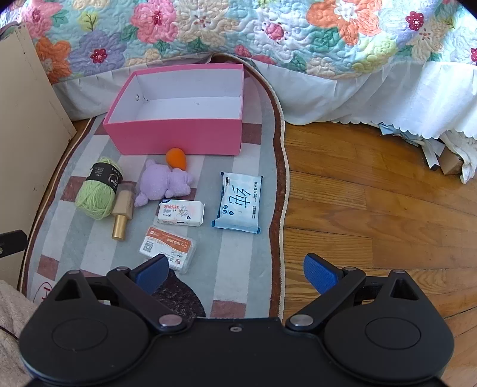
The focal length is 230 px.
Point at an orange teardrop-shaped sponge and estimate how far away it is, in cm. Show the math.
Location: (174, 156)
Opposite edges: (165, 159), (185, 159)
Size in the image = 185 - 165 = 20 px
Physical size ~ 3.8 cm
Distance from the camera = focal length * physical size / size in the image = 230 * 3.8 / 20 = 43.7 cm
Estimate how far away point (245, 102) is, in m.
0.48
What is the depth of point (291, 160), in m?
0.45
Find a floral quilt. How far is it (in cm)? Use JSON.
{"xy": [333, 39], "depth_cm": 27.6}
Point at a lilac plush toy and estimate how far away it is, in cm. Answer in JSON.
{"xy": [158, 183], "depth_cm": 37.8}
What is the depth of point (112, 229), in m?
0.37
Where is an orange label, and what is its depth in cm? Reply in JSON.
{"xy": [176, 242], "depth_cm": 34.7}
